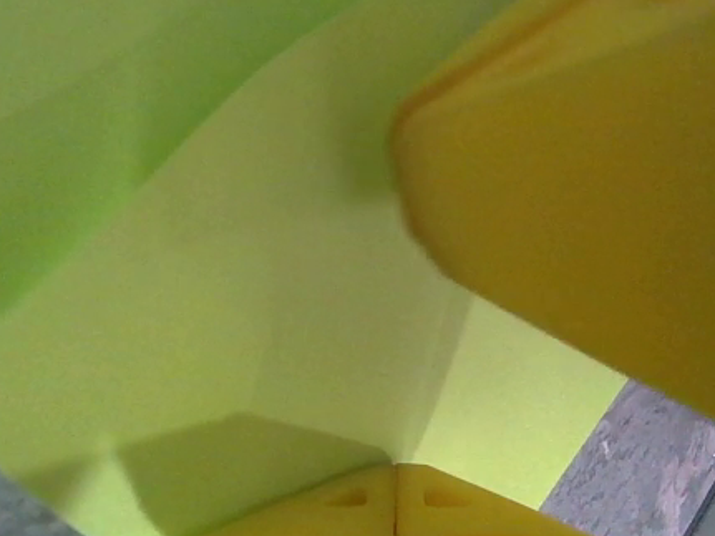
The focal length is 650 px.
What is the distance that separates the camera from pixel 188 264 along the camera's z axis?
0.227ft

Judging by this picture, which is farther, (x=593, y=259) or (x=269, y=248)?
(x=269, y=248)

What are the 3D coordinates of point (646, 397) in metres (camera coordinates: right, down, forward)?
(0.066, 0.030, 0.146)

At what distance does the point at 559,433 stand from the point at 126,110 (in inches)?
3.75

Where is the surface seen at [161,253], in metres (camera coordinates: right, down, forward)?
(-0.020, -0.002, 0.067)

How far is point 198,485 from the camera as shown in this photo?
7.4cm

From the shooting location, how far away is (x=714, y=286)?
0.132 feet

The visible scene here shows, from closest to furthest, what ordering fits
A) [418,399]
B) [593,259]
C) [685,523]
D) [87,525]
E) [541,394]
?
[593,259], [87,525], [418,399], [541,394], [685,523]

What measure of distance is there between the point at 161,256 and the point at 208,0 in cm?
2.6

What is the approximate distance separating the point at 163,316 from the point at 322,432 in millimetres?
27

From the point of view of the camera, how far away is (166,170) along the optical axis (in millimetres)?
66

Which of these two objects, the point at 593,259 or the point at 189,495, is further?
the point at 189,495

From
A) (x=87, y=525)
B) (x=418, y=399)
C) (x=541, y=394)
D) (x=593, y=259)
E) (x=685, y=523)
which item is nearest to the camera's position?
(x=593, y=259)

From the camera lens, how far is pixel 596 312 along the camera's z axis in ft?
0.160

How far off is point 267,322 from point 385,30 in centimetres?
3.9

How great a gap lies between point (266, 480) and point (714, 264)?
0.058 metres

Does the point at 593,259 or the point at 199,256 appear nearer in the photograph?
the point at 593,259

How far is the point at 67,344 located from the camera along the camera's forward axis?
0.063 meters

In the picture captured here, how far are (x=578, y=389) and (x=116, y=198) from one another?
0.305 ft

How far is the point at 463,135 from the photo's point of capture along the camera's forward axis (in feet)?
0.165

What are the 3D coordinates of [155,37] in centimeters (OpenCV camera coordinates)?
(-2.0, -2.2, 6.3)

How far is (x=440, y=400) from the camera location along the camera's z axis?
0.097m

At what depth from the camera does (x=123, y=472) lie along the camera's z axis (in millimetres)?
68
